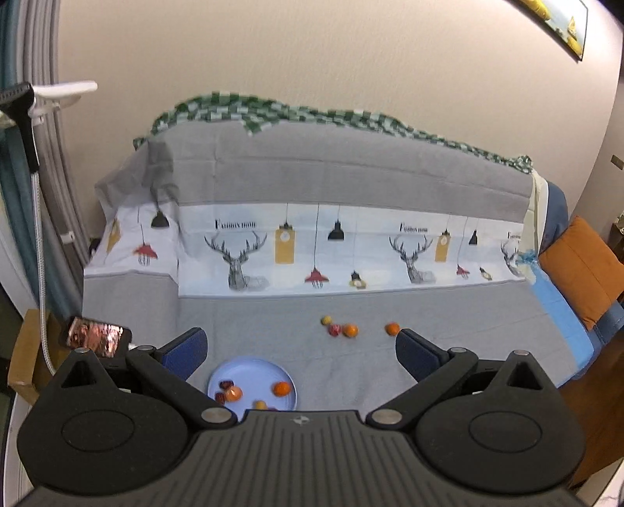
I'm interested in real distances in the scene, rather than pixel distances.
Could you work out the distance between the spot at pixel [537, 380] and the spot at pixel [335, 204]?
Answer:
Just about 85.4 centimetres.
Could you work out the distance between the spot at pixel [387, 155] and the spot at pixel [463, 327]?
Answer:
Just about 61.3 centimetres.
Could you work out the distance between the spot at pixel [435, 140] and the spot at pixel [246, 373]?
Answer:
Just about 96.7 centimetres.
